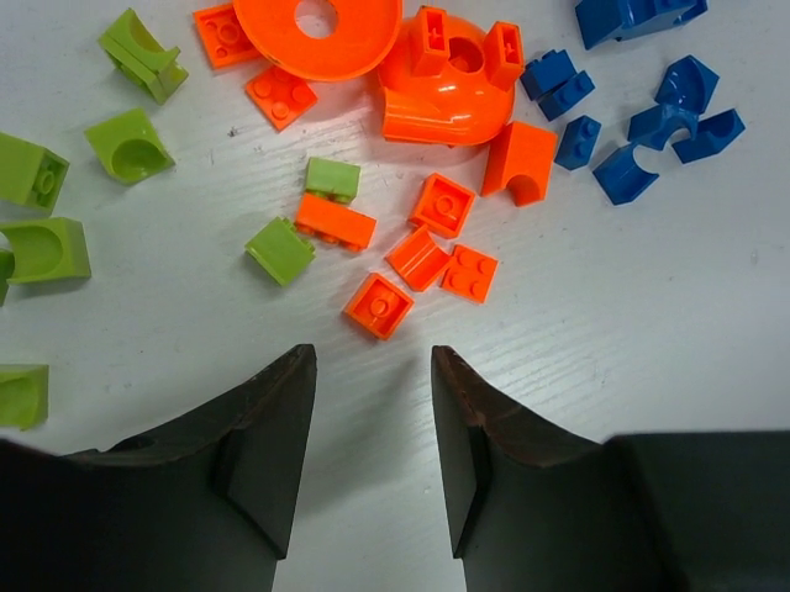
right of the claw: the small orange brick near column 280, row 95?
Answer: No.
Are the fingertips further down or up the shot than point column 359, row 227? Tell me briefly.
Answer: The fingertips are further down in the shot.
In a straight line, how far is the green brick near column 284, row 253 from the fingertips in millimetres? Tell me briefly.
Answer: 42 millimetres away.
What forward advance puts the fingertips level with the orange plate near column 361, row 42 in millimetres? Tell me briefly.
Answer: Around 69 millimetres forward.
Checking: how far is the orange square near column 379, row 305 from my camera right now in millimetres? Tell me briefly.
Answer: Looks like 154 millimetres.
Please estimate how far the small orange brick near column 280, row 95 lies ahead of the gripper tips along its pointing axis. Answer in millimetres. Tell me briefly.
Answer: Approximately 60 millimetres.
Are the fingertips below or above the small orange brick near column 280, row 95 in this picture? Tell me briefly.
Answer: The fingertips appear below the small orange brick near column 280, row 95 in the picture.
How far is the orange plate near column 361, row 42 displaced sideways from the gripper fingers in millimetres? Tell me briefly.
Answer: My estimate is 5 millimetres to the left.
